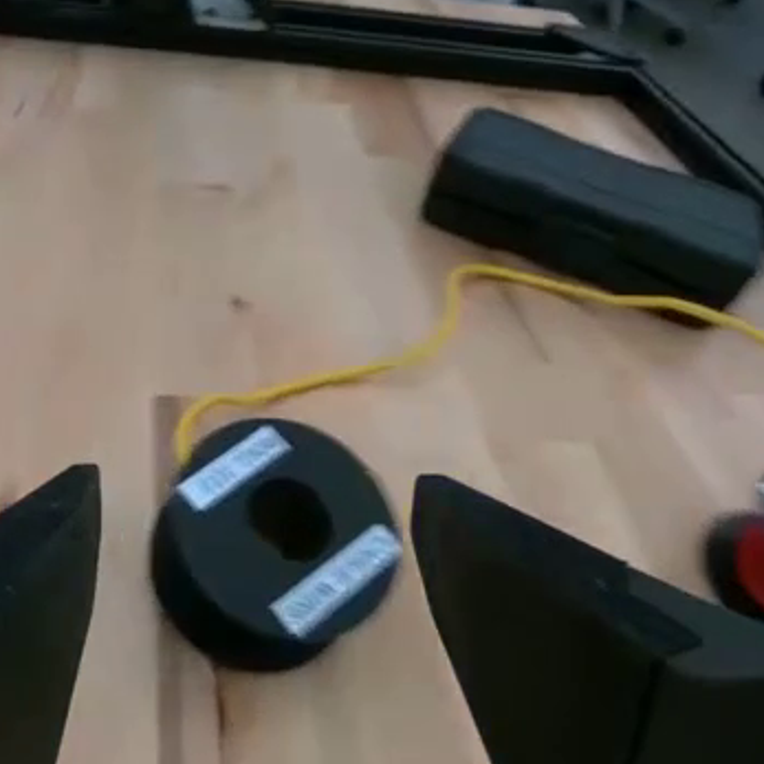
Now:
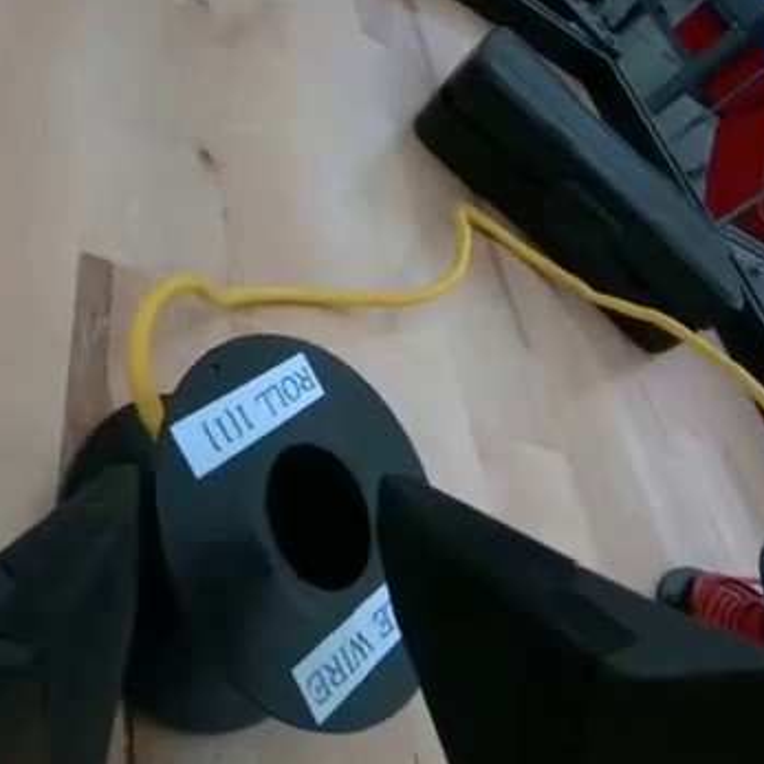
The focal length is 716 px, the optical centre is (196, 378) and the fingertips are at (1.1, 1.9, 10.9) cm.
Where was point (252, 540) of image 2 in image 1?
[238, 540]
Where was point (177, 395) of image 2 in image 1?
[186, 468]
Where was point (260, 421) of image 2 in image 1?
[240, 471]
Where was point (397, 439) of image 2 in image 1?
[350, 464]
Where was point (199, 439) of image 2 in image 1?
[198, 489]
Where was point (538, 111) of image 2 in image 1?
[506, 171]
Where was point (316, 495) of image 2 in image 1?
[297, 509]
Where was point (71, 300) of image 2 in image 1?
[149, 430]
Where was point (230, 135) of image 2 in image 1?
[256, 280]
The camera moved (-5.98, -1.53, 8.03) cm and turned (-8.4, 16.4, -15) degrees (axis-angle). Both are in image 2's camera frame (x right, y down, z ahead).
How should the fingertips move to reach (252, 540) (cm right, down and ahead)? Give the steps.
Same point in image 1: (238, 540)
Lens distortion: small
Corrected for the turn = (238, 540) rotated by (8.4, -16.4, 15) degrees = (3, 415)
Disparity in x = 3 - 252 = -249 px
Pixels from centre = 3 - 196 = -193 px
Depth = (focal length * move right - pixels from centre * move ahead) / disparity = (716 * (-5.98) - (-193) * 8.03) / (-249) = (-4281.68 - (-1549.79)) / (-249) = -2731.89 / (-249) = 11.0 cm
Right of the camera = (x - centre x) * depth / focal length = (252 - 196) * 11.0 / 716 = 0.9 cm
Down from the camera = (y - centre y) * depth / focal length = (540 - 378) * 11.0 / 716 = 2.5 cm
From the fingertips = (right, down, depth) - fingertips = (0.9, 2.5, 11.0) - (1.1, 1.9, 10.9) = (-0.2, 0.6, 0.1) cm
Would the fingertips close on that exact spot? yes
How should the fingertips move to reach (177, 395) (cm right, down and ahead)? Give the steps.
Same point in image 1: (186, 468)
Lens distortion: small
Corrected for the turn = (186, 468) rotated by (8.4, -16.4, 15) degrees = (-33, 331)
Disparity in x = -33 - 177 = -210 px
Pixels from centre = -33 - 196 = -229 px
Depth = (focal length * move right - pixels from centre * move ahead) / disparity = (716 * (-5.98) - (-229) * 8.03) / (-210) = (-4281.68 - (-1838.87)) / (-210) = -2442.81 / (-210) = 11.6 cm
Right of the camera = (x - centre x) * depth / focal length = (177 - 196) * 11.6 / 716 = -0.3 cm
Down from the camera = (y - centre y) * depth / focal length = (395 - 378) * 11.6 / 716 = 0.3 cm
From the fingertips = (right, down, depth) - fingertips = (-0.3, 0.3, 11.6) - (1.1, 1.9, 10.9) = (-1.4, -1.6, 0.7) cm
Would the fingertips close on that exact spot? maybe
